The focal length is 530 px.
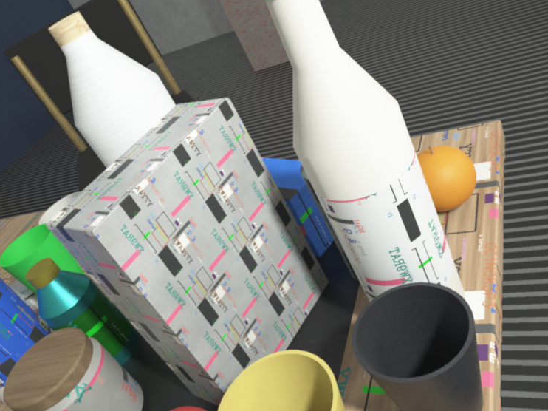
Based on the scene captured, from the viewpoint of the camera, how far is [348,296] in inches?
19.81

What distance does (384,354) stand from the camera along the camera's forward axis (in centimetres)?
38.1

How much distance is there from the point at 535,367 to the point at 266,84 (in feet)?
7.09

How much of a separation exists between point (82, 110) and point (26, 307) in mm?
253

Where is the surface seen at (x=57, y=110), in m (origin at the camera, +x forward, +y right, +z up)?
(1.763, -0.715, 0.314)

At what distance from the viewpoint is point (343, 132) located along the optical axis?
33.3 centimetres

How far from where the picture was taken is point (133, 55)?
1781 millimetres

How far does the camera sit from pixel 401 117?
0.35 meters

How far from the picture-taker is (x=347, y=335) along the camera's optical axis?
467 mm

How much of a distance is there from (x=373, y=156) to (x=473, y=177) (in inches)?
8.28

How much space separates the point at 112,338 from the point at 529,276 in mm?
1003

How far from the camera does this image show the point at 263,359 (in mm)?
378

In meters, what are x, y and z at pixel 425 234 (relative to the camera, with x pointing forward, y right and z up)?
(0.383, 0.108, -0.021)

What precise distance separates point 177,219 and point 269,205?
99mm

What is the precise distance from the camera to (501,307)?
451 mm

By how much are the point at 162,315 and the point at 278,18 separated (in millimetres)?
215

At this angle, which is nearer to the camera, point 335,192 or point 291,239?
point 335,192

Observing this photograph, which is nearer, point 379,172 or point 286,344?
point 379,172

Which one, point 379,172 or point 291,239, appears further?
point 291,239

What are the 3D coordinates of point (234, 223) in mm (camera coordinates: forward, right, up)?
(429, -32, -15)

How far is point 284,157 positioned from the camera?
7.129 ft
